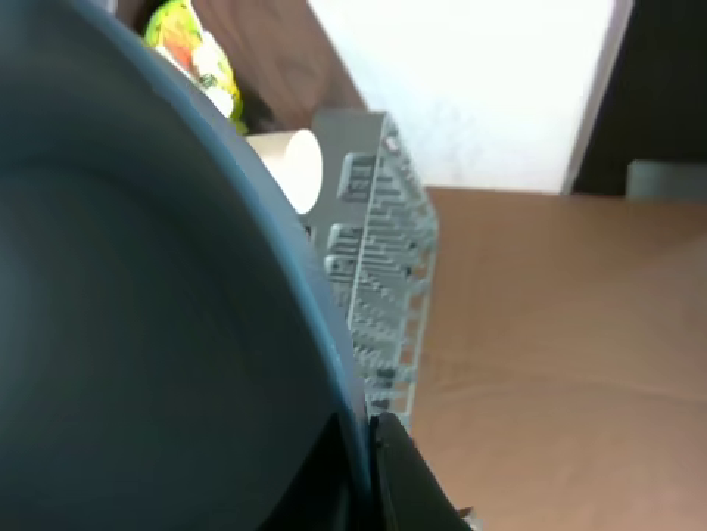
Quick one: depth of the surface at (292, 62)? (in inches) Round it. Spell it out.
Twenty-three inches.
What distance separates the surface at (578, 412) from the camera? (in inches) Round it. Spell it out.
Thirty-nine inches.
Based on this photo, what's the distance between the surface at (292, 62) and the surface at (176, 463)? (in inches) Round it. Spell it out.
Twenty-one inches.
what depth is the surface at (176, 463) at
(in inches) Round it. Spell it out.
Five inches.
